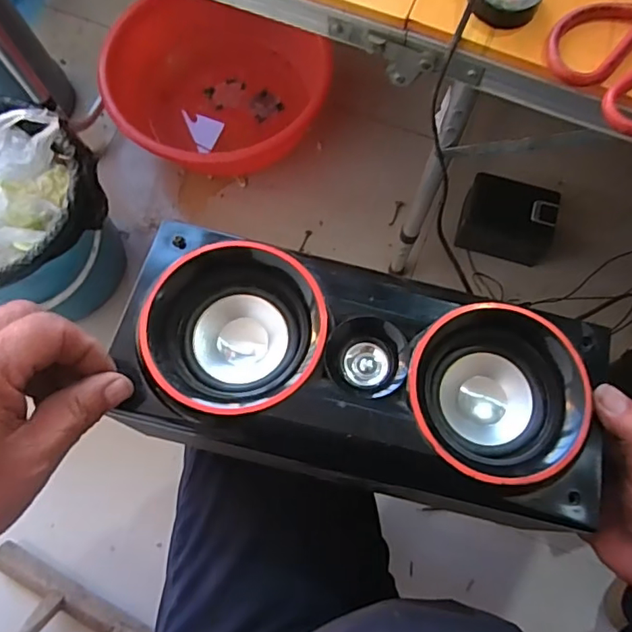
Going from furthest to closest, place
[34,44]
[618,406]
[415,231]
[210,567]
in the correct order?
[34,44] > [415,231] > [210,567] > [618,406]

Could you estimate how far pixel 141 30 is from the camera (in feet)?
3.110

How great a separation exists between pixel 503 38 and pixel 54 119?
1.752ft

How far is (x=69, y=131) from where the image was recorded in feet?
2.423

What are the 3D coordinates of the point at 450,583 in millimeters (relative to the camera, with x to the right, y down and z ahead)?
(195, 385, 764)

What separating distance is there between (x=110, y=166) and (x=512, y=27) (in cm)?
80.6

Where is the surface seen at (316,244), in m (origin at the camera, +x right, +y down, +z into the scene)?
(0.003, -0.124, 0.942)

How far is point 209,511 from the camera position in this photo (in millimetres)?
392

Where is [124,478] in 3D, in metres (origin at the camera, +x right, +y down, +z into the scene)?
(-0.290, 0.249, 0.849)

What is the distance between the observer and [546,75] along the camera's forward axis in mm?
388

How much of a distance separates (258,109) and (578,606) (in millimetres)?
943

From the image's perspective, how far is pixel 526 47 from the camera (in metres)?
0.391

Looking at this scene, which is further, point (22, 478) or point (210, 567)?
point (210, 567)

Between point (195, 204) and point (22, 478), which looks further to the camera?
point (195, 204)

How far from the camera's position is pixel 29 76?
2.634 feet

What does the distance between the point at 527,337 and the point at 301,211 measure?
70.0cm

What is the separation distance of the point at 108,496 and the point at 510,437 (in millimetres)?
719

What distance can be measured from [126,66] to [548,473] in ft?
3.141

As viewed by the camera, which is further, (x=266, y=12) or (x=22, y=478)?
(x=266, y=12)

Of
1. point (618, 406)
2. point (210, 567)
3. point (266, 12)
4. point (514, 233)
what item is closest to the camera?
point (618, 406)

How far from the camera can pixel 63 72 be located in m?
1.027

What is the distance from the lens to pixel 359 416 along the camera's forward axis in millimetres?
281

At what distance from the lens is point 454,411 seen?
30.8 cm
